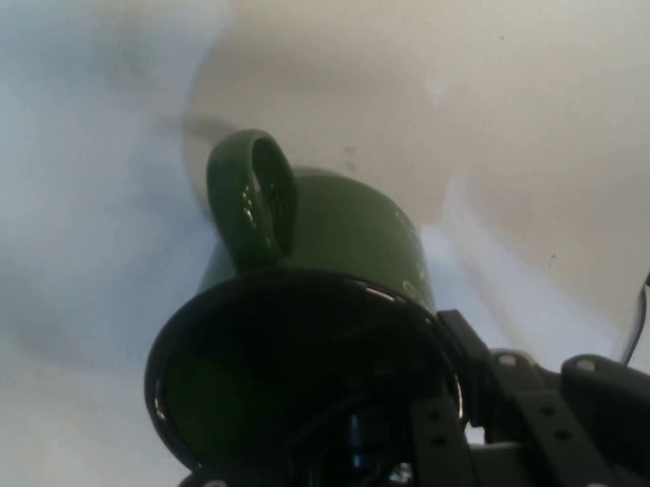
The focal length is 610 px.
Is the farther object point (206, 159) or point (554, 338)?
point (554, 338)

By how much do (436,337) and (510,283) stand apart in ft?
0.376

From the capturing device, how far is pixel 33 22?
8.28 inches

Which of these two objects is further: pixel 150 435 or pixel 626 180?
pixel 150 435

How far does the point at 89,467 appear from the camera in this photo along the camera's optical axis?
0.285 meters

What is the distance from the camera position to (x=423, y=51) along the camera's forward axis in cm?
21.8

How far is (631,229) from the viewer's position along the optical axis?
0.805ft

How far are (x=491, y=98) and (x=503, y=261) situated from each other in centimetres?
6.6

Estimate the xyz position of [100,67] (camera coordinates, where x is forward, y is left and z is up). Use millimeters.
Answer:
(217, 79, 62)

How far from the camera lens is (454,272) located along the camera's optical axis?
25.1cm

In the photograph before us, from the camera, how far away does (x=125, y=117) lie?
0.225 meters

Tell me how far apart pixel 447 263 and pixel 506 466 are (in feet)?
0.486

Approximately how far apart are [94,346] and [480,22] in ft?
0.651

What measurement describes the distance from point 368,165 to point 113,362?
0.137 metres

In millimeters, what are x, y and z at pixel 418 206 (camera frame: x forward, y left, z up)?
(240, -36, 14)

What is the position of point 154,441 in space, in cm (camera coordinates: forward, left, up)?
(28.0, 7.7, -9.0)

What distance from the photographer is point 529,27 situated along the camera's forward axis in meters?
0.215

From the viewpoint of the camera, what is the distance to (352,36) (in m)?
0.215

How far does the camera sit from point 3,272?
0.246 metres

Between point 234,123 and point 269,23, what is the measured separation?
3.7cm
